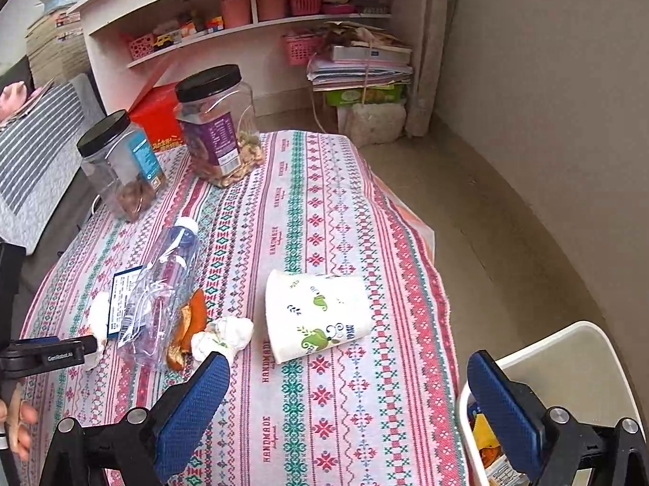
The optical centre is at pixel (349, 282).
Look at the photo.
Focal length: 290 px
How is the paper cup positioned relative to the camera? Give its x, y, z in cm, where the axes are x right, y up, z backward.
(-2.7, -3.1, -22.8)
